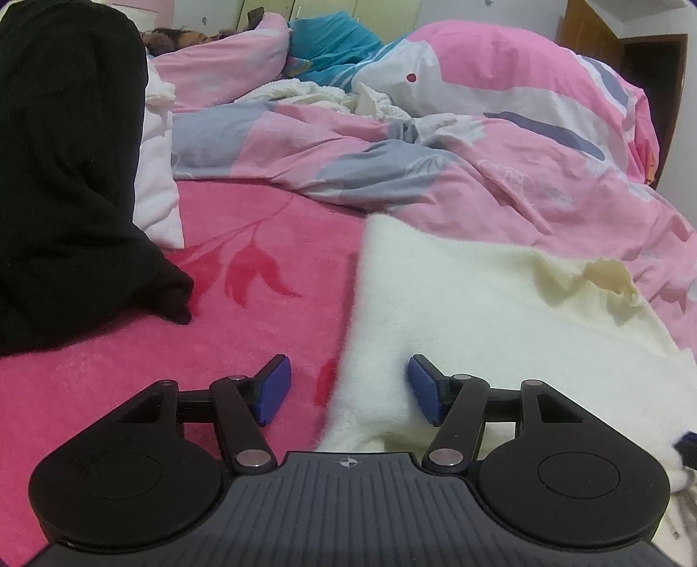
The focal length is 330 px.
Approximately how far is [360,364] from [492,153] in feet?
1.258

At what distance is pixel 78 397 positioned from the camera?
105 millimetres

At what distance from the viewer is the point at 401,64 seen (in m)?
0.553

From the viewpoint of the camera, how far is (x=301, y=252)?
0.266m

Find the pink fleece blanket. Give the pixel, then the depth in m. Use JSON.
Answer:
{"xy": [244, 244], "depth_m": 0.260}

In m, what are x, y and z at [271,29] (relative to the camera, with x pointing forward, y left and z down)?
(0.582, 0.187, -0.612)

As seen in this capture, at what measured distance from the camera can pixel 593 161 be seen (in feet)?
1.214

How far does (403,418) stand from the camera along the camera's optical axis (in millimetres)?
123

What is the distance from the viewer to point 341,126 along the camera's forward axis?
0.451 metres

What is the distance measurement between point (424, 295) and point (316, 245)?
124 millimetres

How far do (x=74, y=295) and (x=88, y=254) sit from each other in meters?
0.024

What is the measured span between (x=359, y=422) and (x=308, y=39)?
2.694 feet

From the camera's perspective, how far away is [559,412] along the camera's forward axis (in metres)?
0.079

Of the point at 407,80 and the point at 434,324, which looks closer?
the point at 434,324

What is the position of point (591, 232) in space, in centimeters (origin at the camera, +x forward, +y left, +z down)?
(35.2, -32.6, -7.5)

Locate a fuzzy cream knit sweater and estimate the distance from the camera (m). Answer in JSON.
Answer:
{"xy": [479, 314], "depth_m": 0.178}

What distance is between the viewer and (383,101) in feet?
1.863

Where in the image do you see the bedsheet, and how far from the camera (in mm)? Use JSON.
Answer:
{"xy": [244, 279], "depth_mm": 221}

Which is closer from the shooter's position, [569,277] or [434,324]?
[434,324]

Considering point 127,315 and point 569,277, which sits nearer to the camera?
point 127,315
